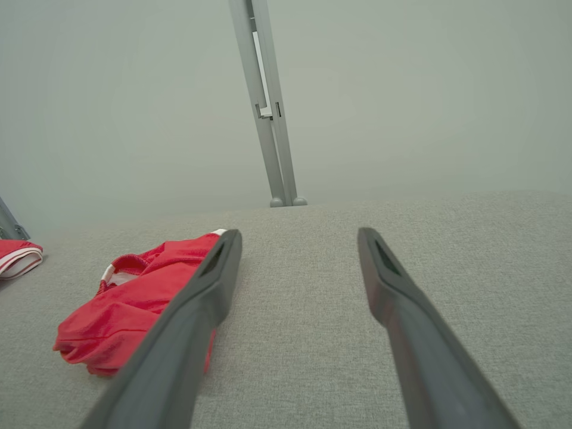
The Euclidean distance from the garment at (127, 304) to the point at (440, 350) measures 28 cm.
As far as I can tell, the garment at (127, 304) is 27 cm from the camera.
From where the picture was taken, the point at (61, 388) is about 28 cm away.
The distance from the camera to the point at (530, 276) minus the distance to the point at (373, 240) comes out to 19 cm.
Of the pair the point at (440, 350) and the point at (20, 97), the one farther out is the point at (20, 97).
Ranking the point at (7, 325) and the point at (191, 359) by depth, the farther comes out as the point at (7, 325).
